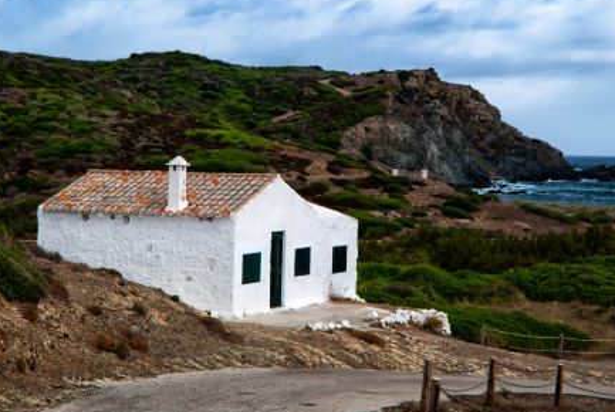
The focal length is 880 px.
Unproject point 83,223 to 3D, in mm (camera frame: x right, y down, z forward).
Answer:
(-7087, 560, 27650)

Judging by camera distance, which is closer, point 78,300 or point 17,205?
point 78,300

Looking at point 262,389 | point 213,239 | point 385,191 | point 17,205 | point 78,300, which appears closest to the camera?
point 262,389

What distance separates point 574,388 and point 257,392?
29.4ft

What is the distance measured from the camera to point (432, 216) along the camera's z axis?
5910 cm

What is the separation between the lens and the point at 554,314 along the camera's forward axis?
3394cm

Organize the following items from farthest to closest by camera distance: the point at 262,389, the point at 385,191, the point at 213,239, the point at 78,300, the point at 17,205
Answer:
the point at 385,191
the point at 17,205
the point at 213,239
the point at 78,300
the point at 262,389

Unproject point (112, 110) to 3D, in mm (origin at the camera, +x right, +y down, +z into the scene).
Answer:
(-16386, -8073, 73504)

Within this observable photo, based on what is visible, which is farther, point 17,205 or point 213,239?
point 17,205

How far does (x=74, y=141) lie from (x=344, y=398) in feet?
162

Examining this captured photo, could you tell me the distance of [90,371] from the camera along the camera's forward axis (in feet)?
54.0

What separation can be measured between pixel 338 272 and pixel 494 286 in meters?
9.86

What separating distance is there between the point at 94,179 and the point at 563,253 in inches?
983

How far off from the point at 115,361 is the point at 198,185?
11.1m

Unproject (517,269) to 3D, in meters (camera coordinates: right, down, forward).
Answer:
(9.85, 2.96, 41.19)

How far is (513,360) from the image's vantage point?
986 inches

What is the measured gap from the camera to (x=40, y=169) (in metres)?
57.3

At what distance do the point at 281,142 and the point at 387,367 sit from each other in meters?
54.5

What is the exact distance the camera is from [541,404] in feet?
62.0

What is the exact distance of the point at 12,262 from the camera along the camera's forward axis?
59.9ft

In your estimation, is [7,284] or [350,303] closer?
[7,284]

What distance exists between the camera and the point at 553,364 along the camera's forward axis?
25.5 metres

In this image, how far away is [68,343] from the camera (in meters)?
17.2
